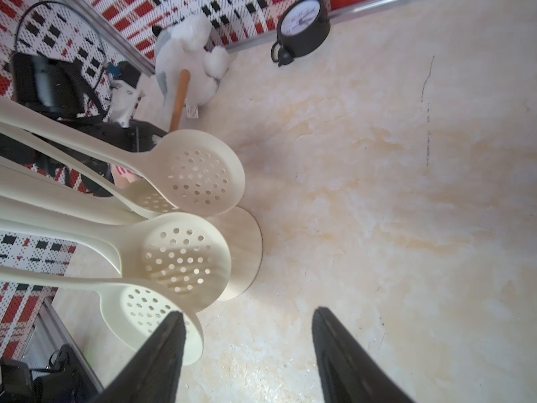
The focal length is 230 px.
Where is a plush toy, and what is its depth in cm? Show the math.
Pixel: (179, 52)
Endpoints: (155, 72), (226, 51)
Apparent size = sqrt((226 - 155)^2 + (72 - 51)^2) = 74 px
Actual size ≈ 15.7 cm
Distance = focal length * actual size / apparent size = 230 * 15.7 / 74 = 48.8 cm
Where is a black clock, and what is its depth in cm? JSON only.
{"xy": [303, 26], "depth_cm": 39.5}
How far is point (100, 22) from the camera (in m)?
0.652
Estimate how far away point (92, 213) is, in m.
0.194
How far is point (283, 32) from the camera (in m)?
0.414
